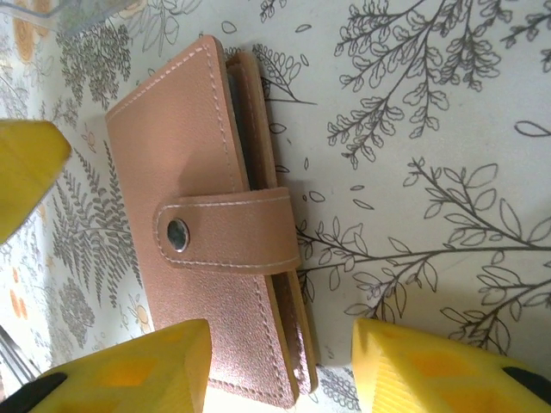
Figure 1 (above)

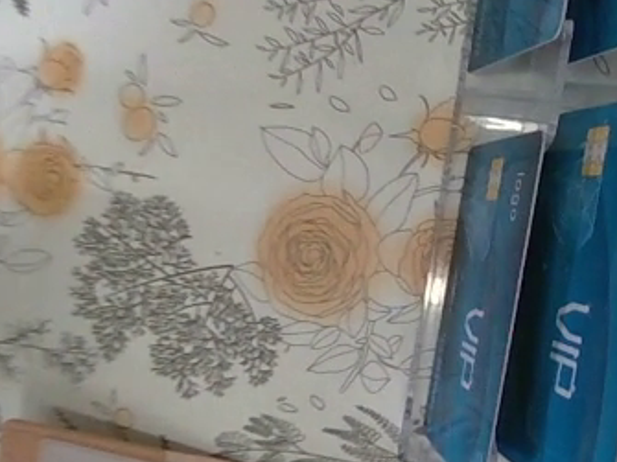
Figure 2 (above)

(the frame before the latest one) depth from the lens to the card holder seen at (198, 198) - 93mm.
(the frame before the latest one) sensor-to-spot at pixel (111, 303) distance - 205mm.
